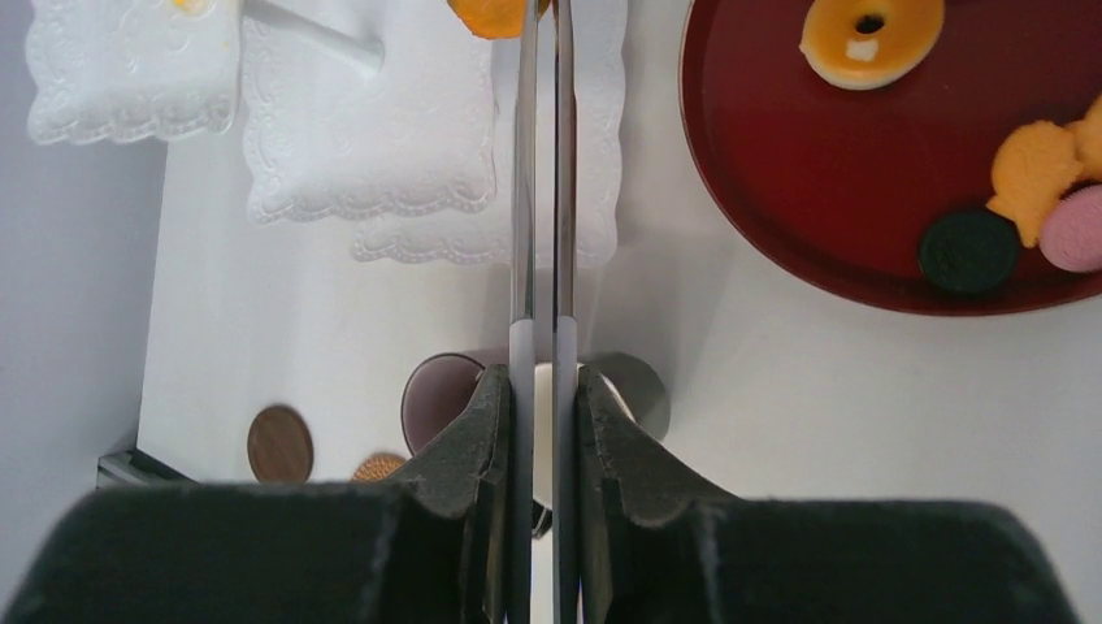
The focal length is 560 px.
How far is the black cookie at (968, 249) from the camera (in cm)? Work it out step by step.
Real size ≈ 4.7 cm
Edges: (955, 211), (983, 292)
Size in pixels = √((983 − 955)² + (292 − 211)²) = 86 px
Depth = focal length × real size ÷ size in pixels = 560 × 4.7 ÷ 86 = 30.6 cm
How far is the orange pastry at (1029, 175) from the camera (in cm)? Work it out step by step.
Real size ≈ 3.8 cm
Edges: (997, 153), (1062, 198)
Size in pixels = √((1062 − 997)² + (198 − 153)²) = 79 px
Depth = focal length × real size ÷ size in pixels = 560 × 3.8 ÷ 79 = 26.9 cm
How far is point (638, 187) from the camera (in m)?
0.40
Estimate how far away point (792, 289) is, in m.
0.36
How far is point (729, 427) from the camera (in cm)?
37.8
